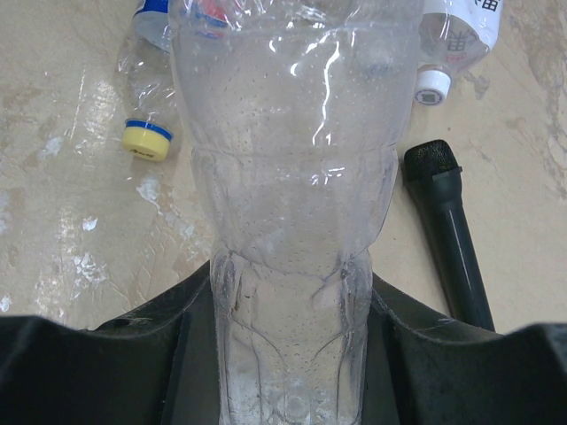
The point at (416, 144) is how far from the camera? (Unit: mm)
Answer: about 349 millimeters
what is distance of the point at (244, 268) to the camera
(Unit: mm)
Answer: about 80 millimeters
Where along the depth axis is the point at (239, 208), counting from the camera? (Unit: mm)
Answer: about 73 millimeters
